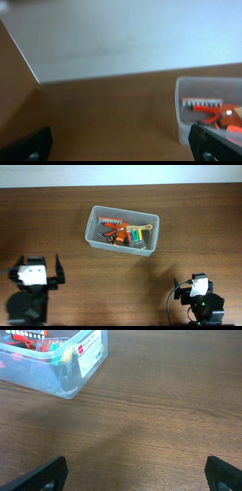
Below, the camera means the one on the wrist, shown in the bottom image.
Your fingertips get to the container located at <59, 379> if you move the hand 113 millimeters left, 23 millimeters up and 144 millimeters forward.
